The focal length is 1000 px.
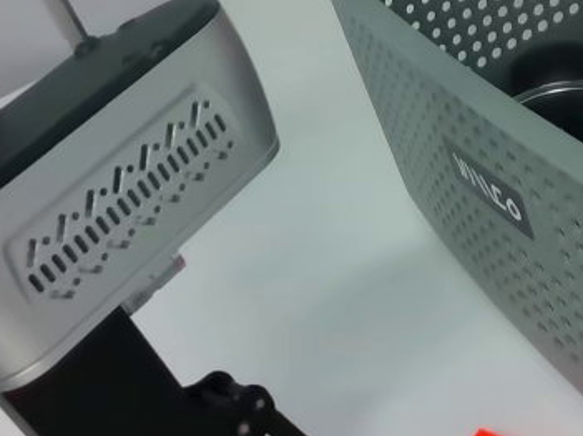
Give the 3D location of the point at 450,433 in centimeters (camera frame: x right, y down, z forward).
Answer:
(6.5, 8.7, 41.0)

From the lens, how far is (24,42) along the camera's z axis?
808mm

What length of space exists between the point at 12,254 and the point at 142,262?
3.6 cm

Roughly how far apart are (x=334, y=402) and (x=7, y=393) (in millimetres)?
209

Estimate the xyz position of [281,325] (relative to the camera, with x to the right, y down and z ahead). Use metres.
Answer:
(-0.005, 0.053, 0.493)

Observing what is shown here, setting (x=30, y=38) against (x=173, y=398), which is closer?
(x=173, y=398)

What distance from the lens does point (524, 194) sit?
13.05 inches

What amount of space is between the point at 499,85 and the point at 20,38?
415mm

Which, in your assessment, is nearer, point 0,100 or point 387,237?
point 387,237

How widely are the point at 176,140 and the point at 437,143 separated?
0.511 ft

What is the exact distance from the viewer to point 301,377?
463 millimetres

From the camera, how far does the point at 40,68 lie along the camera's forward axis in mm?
824

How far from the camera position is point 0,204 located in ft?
0.792

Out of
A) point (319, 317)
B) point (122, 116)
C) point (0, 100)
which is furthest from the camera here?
point (0, 100)

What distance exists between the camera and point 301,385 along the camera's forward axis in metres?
0.460

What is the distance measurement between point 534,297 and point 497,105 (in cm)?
10.4

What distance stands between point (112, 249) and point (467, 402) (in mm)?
208

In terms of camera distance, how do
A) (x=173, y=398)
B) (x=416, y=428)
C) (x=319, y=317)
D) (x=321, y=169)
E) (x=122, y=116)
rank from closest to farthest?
1. (x=122, y=116)
2. (x=173, y=398)
3. (x=416, y=428)
4. (x=319, y=317)
5. (x=321, y=169)

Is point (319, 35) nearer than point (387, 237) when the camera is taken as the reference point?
No

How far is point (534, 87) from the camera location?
0.527m

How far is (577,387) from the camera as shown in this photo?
394 millimetres

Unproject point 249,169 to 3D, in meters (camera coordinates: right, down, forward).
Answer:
(-0.012, -0.014, 0.286)

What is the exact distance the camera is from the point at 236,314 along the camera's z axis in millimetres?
511
